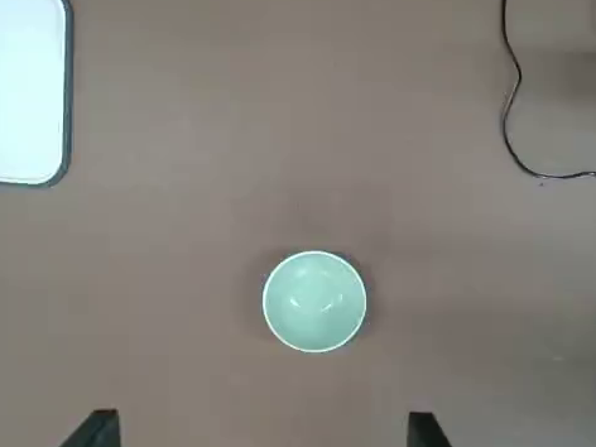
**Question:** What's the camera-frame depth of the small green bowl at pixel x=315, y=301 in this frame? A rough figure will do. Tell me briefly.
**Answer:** Around 61 cm.

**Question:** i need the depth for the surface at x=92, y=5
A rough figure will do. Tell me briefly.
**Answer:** Around 61 cm.

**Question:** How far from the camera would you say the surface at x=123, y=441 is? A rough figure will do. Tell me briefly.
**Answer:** Approximately 63 cm.

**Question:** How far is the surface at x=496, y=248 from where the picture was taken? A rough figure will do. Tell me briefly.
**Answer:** Roughly 61 cm.

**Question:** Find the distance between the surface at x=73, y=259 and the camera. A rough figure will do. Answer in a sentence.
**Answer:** Its depth is about 62 cm.

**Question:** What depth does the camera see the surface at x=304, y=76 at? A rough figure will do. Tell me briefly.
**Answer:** Depth: 61 cm.

